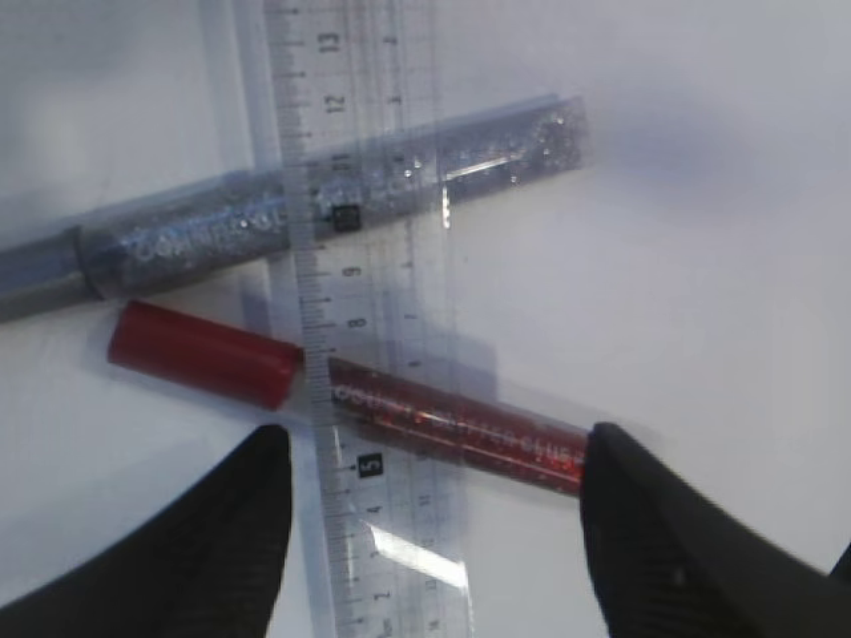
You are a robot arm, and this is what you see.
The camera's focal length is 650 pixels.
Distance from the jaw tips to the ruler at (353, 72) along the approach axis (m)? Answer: 0.031 metres
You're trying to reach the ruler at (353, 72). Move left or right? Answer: Left
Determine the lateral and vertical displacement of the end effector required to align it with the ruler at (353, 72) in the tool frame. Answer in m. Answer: Left by 0.016 metres, up by 0.068 metres
